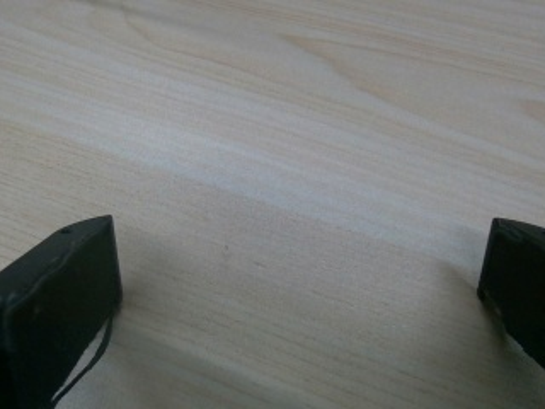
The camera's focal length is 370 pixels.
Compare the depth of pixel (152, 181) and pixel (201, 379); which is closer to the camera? pixel (201, 379)
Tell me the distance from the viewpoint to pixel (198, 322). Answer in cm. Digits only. 9.8
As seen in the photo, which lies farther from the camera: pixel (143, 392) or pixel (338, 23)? pixel (338, 23)
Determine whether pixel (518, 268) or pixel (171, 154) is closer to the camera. pixel (518, 268)
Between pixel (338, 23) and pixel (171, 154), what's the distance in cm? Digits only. 8.8
